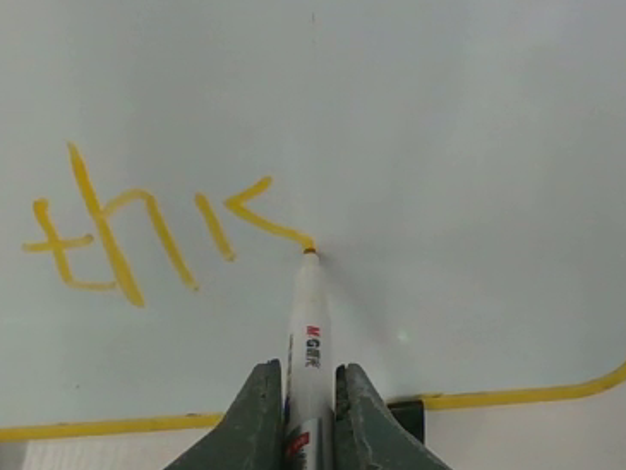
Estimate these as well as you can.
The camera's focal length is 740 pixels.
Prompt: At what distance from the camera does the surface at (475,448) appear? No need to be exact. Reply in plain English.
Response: I'd estimate 11 inches.

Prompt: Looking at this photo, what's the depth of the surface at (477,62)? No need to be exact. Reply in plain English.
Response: 7 inches from the camera.

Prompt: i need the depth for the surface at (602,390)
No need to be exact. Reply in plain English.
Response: The camera is 10 inches from the surface at (602,390).

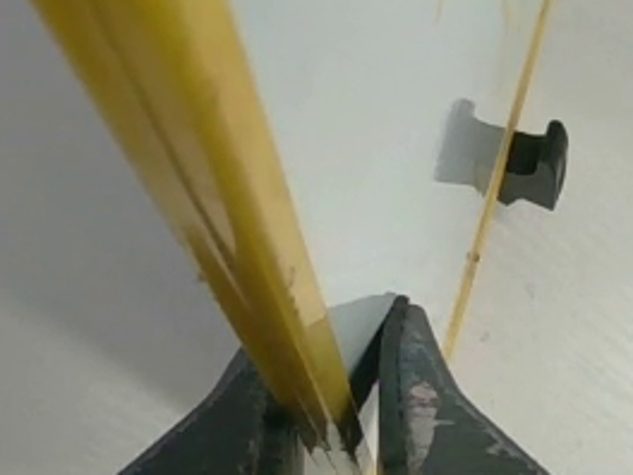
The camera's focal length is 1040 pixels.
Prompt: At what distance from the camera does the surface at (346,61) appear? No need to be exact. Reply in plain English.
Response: I'd estimate 11 inches.

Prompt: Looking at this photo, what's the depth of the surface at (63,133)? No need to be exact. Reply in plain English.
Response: 10 inches from the camera.

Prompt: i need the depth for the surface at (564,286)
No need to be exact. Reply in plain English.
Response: The camera is 12 inches from the surface at (564,286).

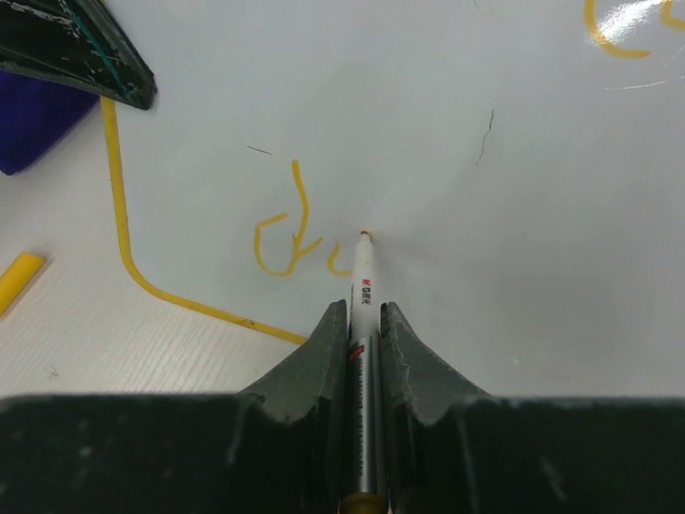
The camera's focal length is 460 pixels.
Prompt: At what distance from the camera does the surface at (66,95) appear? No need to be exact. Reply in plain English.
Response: I'd estimate 12 inches.

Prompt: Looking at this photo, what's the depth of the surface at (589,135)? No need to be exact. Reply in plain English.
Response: 7 inches from the camera.

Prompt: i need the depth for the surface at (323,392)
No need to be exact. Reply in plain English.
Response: The camera is 3 inches from the surface at (323,392).

